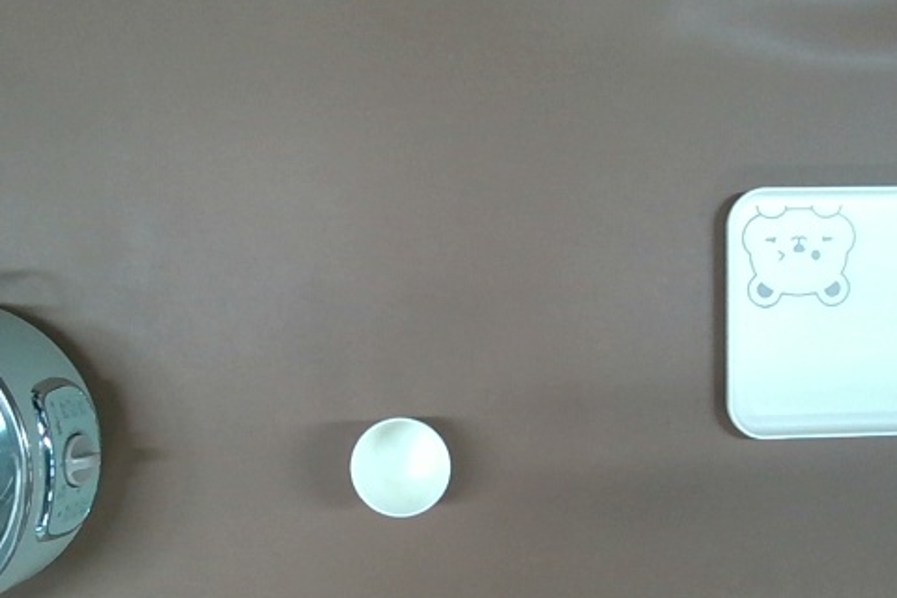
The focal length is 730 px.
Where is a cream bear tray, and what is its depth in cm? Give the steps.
Pixel: (873, 296)
Opposite edges: (870, 186), (872, 433)
Size in pixels = √((872 − 870)² + (433 − 186)²) = 247 px
Real size ≈ 22.1 cm
Distance = focal length × real size / size in pixels = 730 × 22.1 / 247 = 65.3 cm
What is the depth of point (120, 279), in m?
0.632
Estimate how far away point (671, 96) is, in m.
0.637
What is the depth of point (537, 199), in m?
0.638
